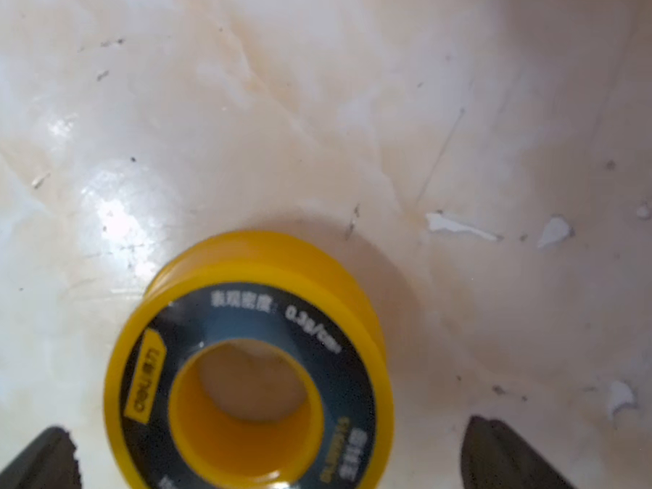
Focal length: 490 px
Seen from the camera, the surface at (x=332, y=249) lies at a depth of 10.4 cm.
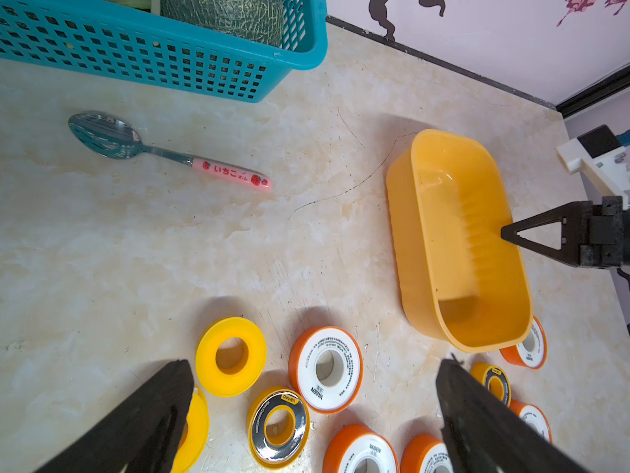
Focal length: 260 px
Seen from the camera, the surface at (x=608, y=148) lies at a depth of 28.9 cm.
